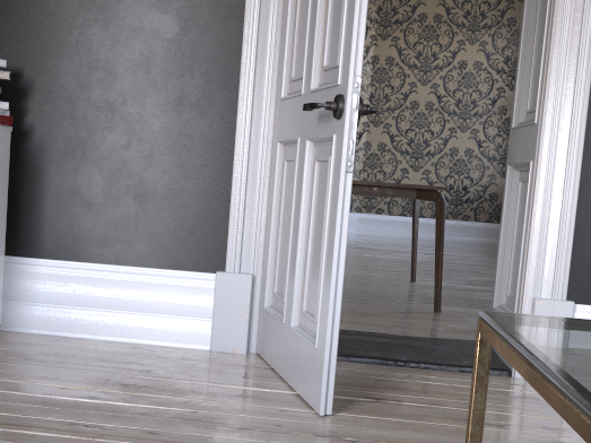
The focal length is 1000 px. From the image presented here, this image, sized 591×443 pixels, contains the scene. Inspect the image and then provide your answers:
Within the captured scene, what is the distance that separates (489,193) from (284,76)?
31.0 ft

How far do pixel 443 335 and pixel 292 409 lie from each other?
6.94ft

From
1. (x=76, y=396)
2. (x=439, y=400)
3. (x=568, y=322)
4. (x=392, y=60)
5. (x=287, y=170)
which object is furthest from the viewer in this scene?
(x=392, y=60)

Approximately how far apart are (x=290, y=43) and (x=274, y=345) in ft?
3.96

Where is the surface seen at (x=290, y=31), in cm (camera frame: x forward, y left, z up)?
(407, 2, 76)

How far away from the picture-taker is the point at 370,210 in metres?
13.3

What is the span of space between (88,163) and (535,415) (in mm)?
2063

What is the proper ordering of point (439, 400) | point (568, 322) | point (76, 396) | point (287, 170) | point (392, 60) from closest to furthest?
1. point (568, 322)
2. point (76, 396)
3. point (439, 400)
4. point (287, 170)
5. point (392, 60)

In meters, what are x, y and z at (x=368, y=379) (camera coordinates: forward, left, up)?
(3.92, -0.28, -0.61)

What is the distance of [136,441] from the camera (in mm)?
2724

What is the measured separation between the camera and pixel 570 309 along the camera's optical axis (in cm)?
415

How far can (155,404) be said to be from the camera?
3179 millimetres

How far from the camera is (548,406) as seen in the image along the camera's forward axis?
12.2ft

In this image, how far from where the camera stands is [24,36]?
166 inches

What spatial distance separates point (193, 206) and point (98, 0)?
95 centimetres

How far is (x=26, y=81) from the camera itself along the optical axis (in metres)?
4.24

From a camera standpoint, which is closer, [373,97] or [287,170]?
[287,170]

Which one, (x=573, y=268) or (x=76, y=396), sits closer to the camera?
(x=76, y=396)

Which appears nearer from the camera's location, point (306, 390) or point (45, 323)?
point (306, 390)

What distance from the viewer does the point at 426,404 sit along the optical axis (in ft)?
11.7

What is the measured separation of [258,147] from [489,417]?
1.48 m

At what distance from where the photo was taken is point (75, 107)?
4233 mm

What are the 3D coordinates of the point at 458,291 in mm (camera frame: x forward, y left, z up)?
(7545, -1192, -517)
